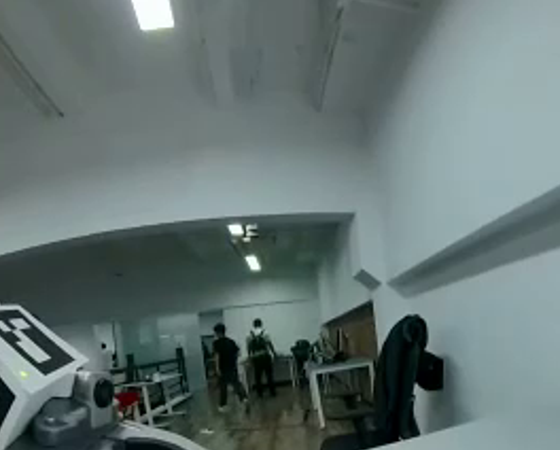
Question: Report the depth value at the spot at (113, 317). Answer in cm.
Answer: The spot at (113, 317) sits about 613.5 cm away.

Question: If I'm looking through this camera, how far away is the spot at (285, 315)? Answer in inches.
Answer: 231.5 in.

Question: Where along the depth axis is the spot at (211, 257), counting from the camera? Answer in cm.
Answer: Around 641.5 cm.

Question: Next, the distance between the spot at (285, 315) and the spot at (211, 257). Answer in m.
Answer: 1.769 m

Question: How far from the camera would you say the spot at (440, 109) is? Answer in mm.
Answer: 1718 mm or so.

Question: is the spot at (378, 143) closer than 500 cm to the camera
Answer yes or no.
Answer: Yes.

